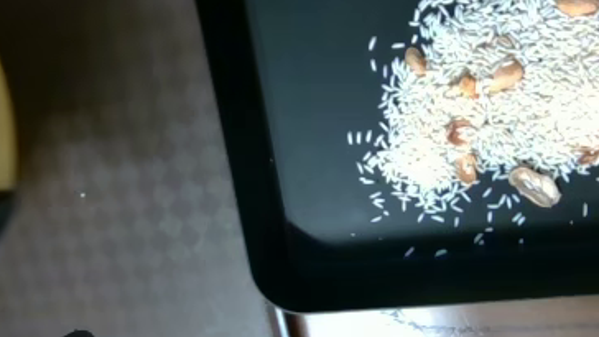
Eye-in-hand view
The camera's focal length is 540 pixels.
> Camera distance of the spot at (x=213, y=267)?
Approx. 32.3cm
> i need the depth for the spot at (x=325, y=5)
Approx. 27.3cm
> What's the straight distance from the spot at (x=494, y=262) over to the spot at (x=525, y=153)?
Approx. 6.1cm
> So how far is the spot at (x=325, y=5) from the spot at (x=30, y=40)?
Approx. 16.9cm
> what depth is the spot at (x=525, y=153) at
Approx. 26.2cm
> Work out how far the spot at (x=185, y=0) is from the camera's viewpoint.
Approx. 29.0cm
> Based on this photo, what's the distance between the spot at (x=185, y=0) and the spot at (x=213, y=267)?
Approx. 15.0cm
